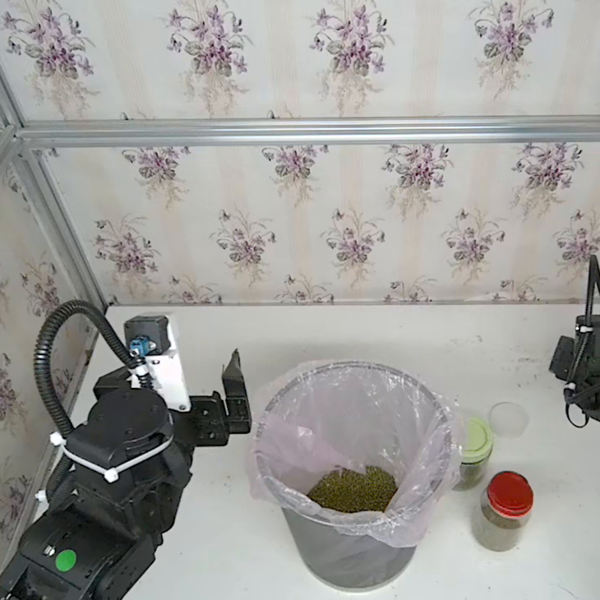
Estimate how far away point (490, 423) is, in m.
1.056
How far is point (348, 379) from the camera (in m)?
0.784
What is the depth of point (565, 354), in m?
0.974
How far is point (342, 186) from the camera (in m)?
1.082
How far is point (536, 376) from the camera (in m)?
1.121
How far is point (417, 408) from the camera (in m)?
0.767
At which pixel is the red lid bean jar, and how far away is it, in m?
(509, 492), 0.826 m
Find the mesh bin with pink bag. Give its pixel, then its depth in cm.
(372, 472), 94.3 cm
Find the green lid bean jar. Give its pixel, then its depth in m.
(480, 438), 0.913 m
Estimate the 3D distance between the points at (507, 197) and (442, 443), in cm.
58.4
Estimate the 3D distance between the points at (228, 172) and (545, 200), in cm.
57.6
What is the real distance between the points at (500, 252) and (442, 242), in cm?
12.0
